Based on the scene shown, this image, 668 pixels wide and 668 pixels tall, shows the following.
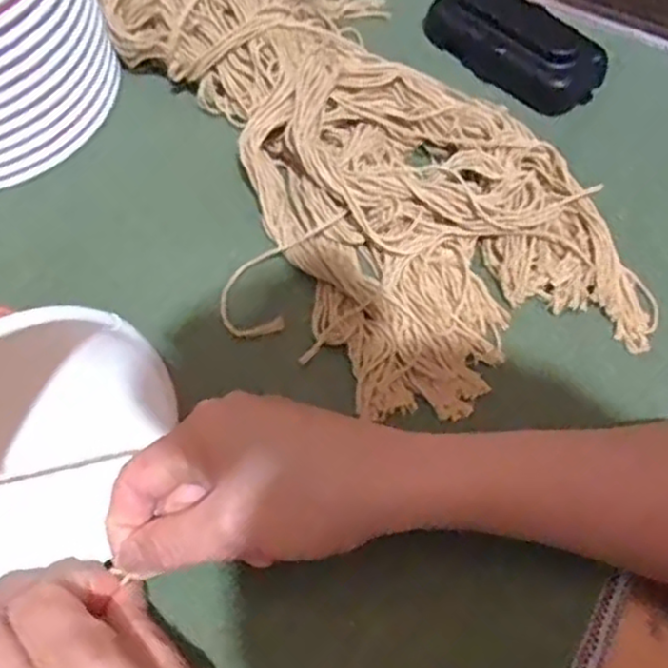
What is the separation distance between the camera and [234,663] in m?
0.28

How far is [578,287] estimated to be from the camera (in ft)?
1.14

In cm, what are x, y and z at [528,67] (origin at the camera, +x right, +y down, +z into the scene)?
(11.1, -15.1, 41.5)

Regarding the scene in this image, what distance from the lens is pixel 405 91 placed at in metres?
0.39

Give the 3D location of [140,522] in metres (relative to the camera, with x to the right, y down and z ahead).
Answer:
(-0.077, 0.076, 0.284)

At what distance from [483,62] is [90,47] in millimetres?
227

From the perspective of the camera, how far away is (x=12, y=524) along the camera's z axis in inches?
12.36

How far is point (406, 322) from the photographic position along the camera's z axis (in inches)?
13.54

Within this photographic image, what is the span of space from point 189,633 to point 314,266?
180mm

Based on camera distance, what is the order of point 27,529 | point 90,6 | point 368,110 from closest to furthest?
point 27,529 < point 368,110 < point 90,6

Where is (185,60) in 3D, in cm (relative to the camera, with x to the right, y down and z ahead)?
(-8.2, -15.1, 41.8)

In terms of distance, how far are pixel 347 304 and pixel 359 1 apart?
22.6cm

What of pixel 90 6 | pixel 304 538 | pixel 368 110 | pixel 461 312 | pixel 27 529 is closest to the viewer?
pixel 304 538

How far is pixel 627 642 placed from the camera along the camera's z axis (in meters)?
0.28

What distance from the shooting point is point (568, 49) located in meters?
0.41

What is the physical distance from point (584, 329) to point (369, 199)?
4.89 inches

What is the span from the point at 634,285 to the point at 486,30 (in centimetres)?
17.7

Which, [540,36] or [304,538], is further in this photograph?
[540,36]

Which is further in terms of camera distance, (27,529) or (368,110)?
(368,110)

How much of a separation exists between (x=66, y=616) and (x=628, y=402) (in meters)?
0.26

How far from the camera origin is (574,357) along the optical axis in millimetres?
342

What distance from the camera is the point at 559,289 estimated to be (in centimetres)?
34.7

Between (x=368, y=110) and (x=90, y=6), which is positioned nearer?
(x=368, y=110)
